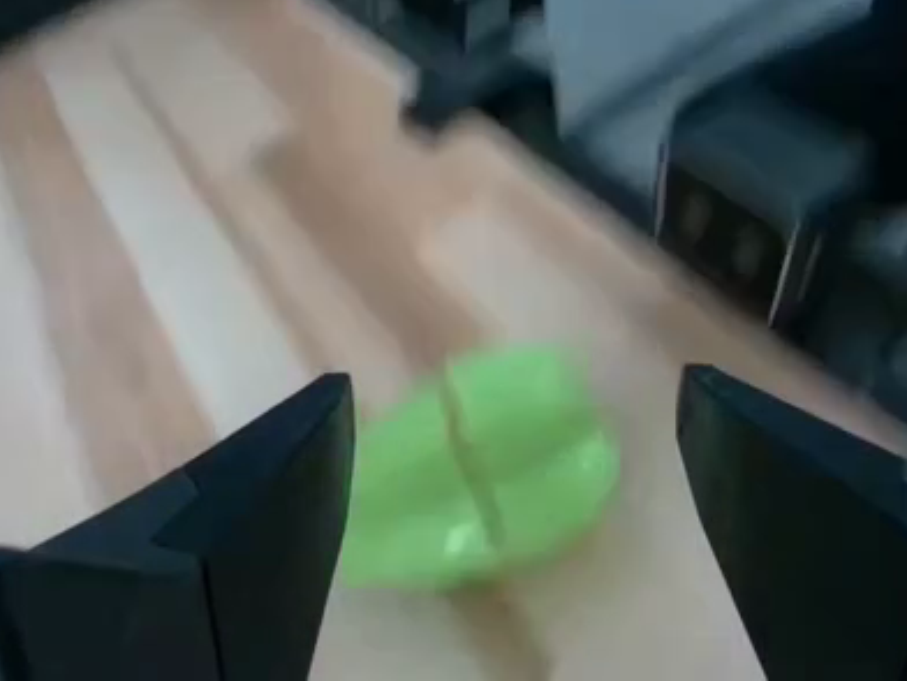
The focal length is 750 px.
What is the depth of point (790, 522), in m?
0.077
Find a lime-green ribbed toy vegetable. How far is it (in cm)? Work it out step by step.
Pixel: (489, 459)
Opposite edges: (427, 382), (502, 570)
Size in pixels = √((502 - 427)² + (570 - 382)²) = 202 px
True size ≈ 4.7 cm
Distance = focal length × true size / size in pixels = 750 × 4.7 / 202 = 17.5 cm
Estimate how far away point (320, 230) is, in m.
0.292
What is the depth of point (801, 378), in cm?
20.6
